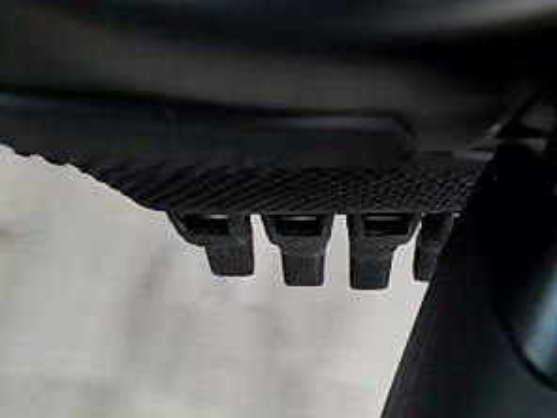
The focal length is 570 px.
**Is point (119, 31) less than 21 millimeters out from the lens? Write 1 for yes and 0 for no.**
0

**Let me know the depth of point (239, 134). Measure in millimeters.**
approximately 61 millimeters

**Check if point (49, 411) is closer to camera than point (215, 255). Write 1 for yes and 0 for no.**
0

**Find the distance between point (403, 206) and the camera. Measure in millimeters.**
approximately 90 millimeters

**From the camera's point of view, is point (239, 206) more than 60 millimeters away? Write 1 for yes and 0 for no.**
1

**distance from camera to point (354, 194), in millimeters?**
approximately 85 millimeters

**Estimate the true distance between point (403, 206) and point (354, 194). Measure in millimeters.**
approximately 10 millimeters

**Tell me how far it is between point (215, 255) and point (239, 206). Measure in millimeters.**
approximately 54 millimeters

